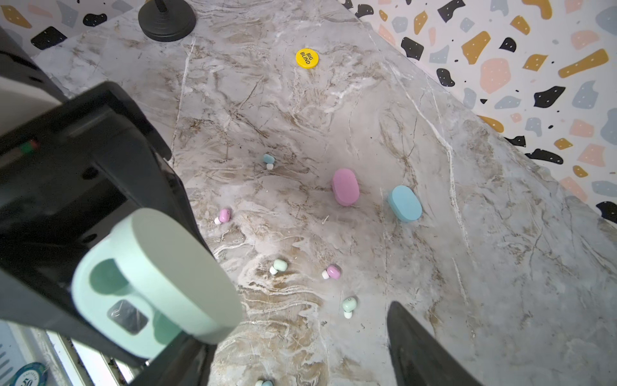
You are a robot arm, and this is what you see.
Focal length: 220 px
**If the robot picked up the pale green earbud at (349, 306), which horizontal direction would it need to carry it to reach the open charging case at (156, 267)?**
Left

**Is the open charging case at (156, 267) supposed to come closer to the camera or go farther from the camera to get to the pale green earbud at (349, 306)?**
Farther

